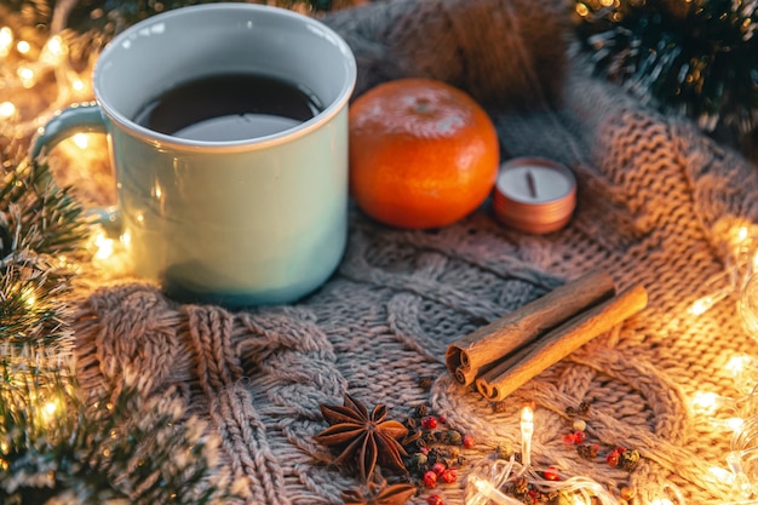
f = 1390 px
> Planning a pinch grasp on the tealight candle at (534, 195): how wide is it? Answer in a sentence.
Side to side, the width of the tealight candle at (534, 195) is about 36 millimetres.
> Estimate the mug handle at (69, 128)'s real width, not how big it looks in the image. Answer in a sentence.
To grasp the mug handle at (69, 128), the gripper must open about 31 millimetres.
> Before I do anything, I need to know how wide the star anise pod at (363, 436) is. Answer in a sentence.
In reality, the star anise pod at (363, 436) is 37 millimetres wide.
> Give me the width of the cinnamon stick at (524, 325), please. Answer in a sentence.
The cinnamon stick at (524, 325) has a width of 14 millimetres.
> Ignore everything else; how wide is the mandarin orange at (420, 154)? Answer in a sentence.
The mandarin orange at (420, 154) has a width of 67 millimetres.
